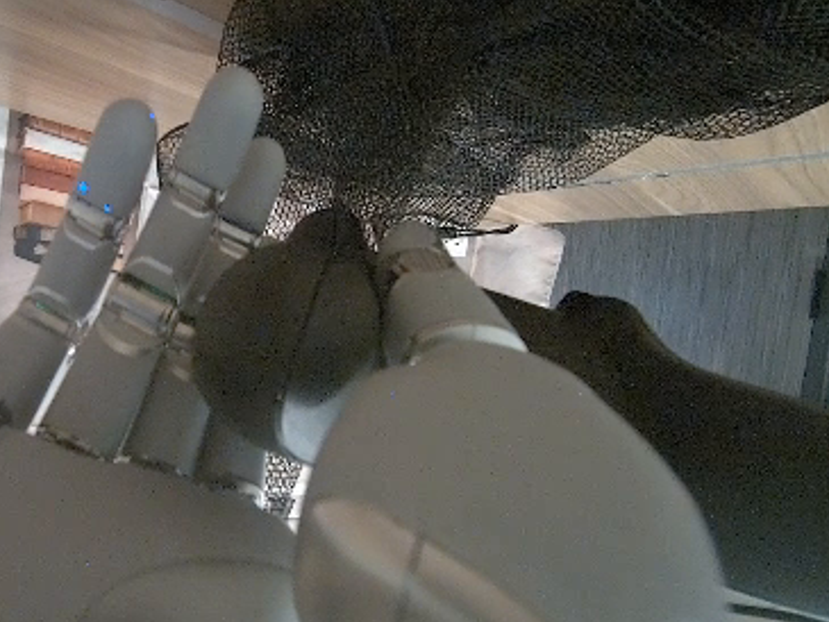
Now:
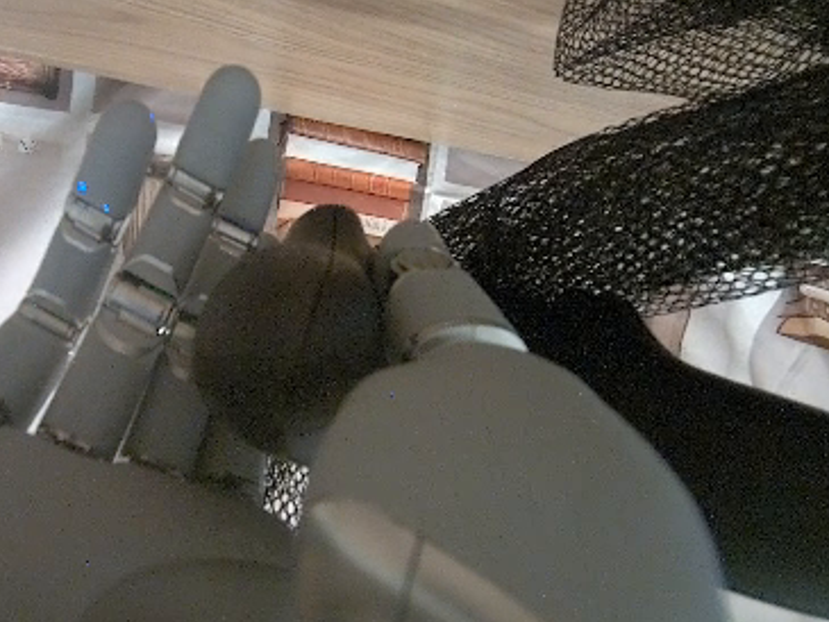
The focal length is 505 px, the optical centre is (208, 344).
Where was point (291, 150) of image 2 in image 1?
[32, 142]
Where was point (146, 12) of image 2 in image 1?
out of view
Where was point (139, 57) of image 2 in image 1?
out of view
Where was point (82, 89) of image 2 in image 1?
out of view
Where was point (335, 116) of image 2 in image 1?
[64, 120]
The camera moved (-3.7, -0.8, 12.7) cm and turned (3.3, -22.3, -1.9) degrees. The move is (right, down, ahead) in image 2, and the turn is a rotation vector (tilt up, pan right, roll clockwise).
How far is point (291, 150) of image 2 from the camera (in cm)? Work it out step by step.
Same point in image 1: (32, 142)
Lens distortion: small, but non-square pixels can throw off triangulation
Depth by eye ≈ 44.3 cm
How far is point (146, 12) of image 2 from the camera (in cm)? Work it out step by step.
Same point in image 1: out of view, so can't triangulate
Depth by eye ≈ 30.2 cm
